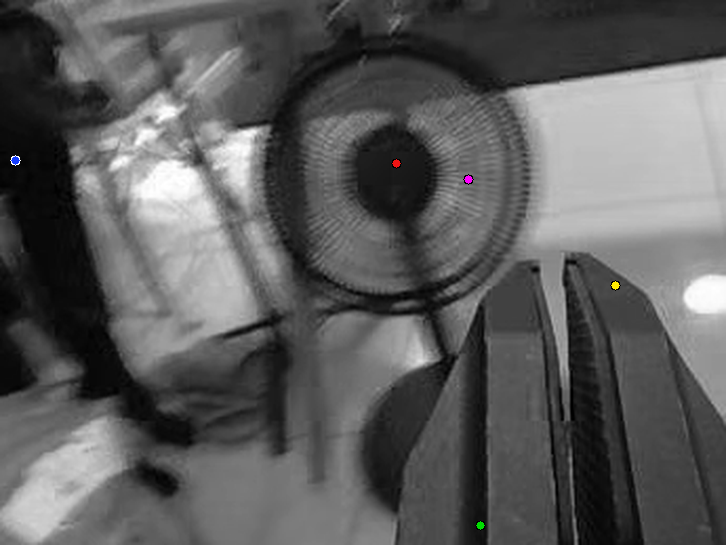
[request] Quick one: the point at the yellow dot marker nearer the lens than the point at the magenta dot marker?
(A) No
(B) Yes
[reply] B
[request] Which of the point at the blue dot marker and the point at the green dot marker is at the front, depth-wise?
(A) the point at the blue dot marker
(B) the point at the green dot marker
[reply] B
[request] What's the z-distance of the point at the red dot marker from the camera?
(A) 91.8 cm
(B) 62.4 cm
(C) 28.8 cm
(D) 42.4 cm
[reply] A
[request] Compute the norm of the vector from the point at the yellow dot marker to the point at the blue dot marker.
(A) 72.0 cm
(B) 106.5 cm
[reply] B
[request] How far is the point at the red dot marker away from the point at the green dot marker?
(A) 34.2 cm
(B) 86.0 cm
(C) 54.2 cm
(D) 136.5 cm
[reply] B
